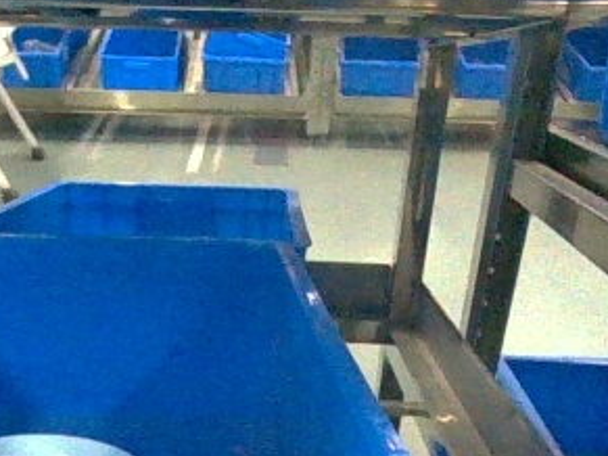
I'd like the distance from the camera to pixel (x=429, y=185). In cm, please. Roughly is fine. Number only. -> 112
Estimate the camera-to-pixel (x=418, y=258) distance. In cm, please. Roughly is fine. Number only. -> 115
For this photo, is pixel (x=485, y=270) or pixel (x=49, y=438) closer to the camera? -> pixel (x=49, y=438)
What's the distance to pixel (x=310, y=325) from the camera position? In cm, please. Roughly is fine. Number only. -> 52
